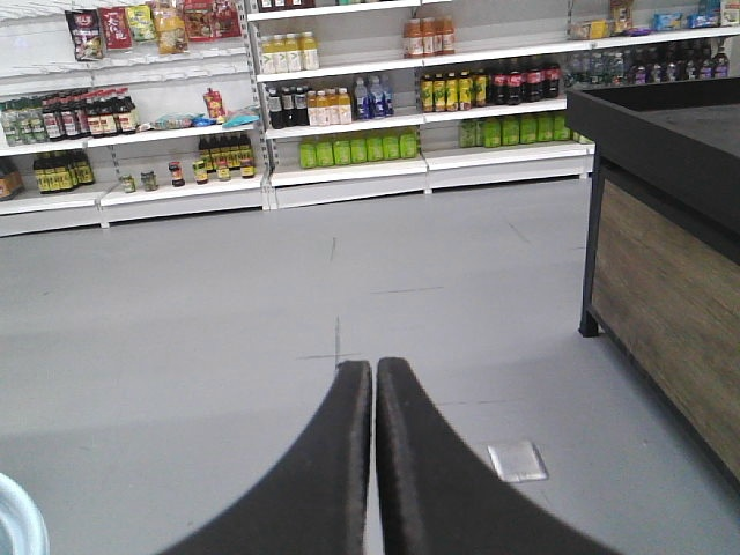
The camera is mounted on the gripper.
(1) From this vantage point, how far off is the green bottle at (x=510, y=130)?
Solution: 342.1 centimetres
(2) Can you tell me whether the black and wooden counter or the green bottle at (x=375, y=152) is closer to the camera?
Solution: The black and wooden counter
